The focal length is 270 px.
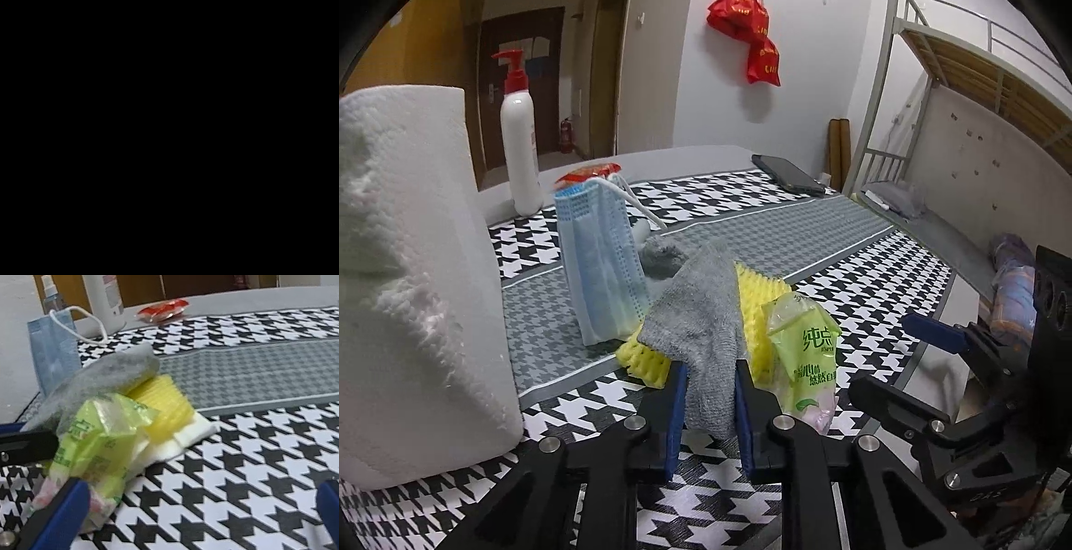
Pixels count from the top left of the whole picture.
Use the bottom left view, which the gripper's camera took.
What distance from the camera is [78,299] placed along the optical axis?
4.561ft

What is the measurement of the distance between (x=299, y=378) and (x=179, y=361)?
12.7 centimetres

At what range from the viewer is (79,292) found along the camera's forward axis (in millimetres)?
1389

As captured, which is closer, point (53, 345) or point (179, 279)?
point (53, 345)

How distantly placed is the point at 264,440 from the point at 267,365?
0.337ft

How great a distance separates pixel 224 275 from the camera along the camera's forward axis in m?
3.451

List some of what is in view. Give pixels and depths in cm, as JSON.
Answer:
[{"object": "tissue pack", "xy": [95, 442], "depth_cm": 13.0}]

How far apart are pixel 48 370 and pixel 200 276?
382.6cm

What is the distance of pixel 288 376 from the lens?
22.0 cm

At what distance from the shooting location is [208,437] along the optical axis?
0.183 m

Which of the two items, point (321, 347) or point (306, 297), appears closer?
point (321, 347)

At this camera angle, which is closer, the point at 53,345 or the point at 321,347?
the point at 53,345

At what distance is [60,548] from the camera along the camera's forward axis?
8.4 centimetres

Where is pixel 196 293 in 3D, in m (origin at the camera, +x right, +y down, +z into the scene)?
(0.362, -1.723, 3.659)

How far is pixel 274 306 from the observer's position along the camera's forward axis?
0.389 m

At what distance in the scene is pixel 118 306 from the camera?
417 mm

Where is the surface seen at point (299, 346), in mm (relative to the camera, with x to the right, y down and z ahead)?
(138, -70, 262)
